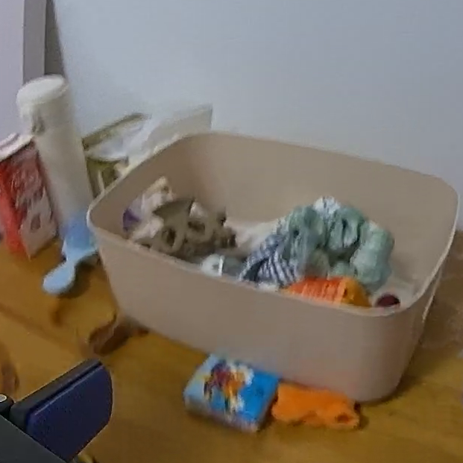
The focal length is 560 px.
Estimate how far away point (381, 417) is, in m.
0.43
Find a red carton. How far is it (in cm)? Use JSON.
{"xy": [12, 167], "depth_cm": 54.7}
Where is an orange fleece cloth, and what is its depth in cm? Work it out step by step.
Location: (298, 405)
Edge pixels: (274, 400), (358, 416)
Size in pixels = √((358 - 274)² + (416 - 400)²) = 86 px
Actual size ≈ 6.7 cm
Depth = focal length × actual size / size in pixels = 560 × 6.7 / 86 = 43.6 cm
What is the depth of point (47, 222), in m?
0.62
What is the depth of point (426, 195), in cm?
51.3
